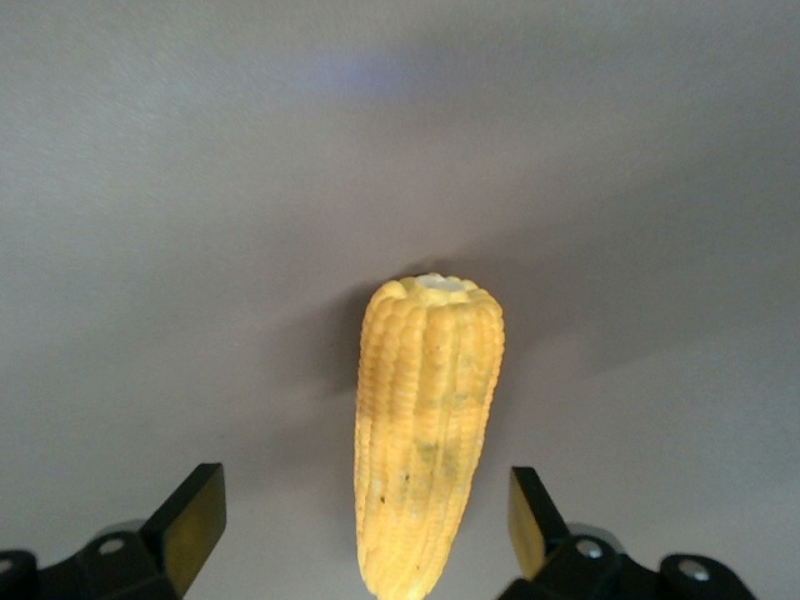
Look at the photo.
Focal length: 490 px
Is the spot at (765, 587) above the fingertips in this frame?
No.
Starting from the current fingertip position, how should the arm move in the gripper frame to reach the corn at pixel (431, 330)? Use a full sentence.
Relative to the jaws and in their own frame, the corn is 2.0 cm to the right, 5.1 cm up and 0.0 cm forward.
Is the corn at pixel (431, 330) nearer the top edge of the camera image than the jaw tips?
Yes.
